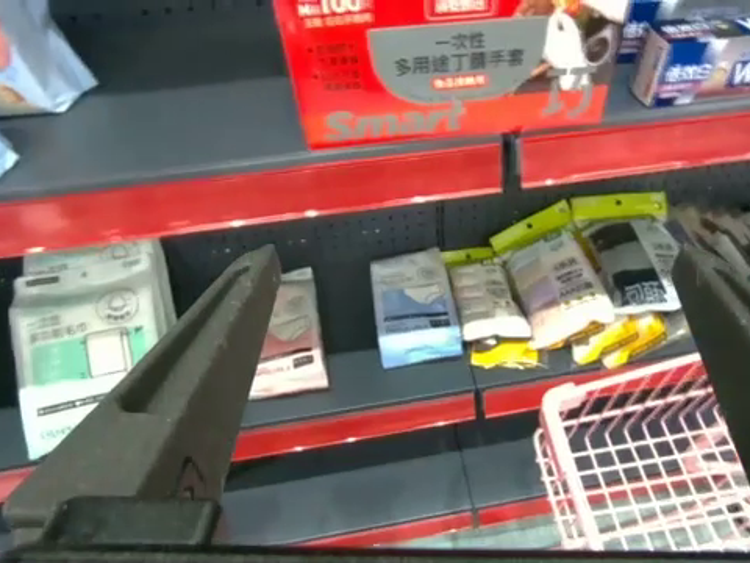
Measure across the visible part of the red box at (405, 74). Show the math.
Physical span ≈ 22.6 cm
Endpoints: (291, 74), (611, 74)
Span in the image = 611 - 291 = 320 px
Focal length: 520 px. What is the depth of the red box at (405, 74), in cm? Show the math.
Distance = focal length * physical span / span in the image = 520 * 22.6 / 320 = 36.7 cm
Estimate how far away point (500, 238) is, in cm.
83.4
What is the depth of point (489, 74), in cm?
36.1
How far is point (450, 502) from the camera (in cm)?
100.9
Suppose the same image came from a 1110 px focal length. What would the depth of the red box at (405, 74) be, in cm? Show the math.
Distance = focal length * physical span / span in the image = 1110 * 22.6 / 320 = 78.4 cm
